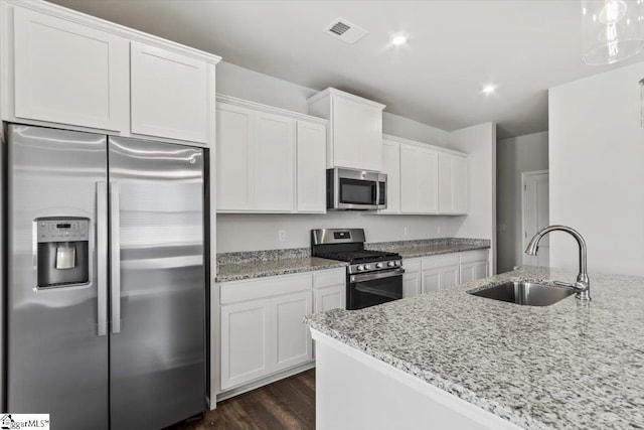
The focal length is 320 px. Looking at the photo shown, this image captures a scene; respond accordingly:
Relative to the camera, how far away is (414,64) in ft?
9.80

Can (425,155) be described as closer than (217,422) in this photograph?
No

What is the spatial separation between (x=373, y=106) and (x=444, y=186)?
1.77 metres

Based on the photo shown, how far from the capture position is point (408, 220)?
464 centimetres

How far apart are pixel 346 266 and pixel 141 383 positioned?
68.3 inches

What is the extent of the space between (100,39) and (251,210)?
1.47 m

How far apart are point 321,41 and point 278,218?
5.30 feet

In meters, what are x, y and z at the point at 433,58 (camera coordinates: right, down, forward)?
(0.99, -1.39, 2.87)

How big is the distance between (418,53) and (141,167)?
2366 mm

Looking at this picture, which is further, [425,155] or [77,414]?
[425,155]

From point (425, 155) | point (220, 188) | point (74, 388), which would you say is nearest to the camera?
point (74, 388)

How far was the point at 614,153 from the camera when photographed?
3.07 m

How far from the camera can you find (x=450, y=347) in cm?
94

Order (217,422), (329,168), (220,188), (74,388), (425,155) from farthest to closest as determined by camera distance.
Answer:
(425,155) > (329,168) > (220,188) > (217,422) > (74,388)

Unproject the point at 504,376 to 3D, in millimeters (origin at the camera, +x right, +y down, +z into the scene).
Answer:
(435, 383, 768)

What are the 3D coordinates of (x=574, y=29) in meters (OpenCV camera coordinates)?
(1.92, -1.41, 2.45)

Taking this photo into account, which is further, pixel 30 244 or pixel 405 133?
pixel 405 133

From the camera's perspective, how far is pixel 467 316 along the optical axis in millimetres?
1231

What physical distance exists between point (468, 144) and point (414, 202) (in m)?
1.57

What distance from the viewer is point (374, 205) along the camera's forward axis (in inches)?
141

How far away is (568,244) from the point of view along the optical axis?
3.41m

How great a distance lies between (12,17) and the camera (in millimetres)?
1601

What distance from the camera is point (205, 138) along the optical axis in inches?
87.0
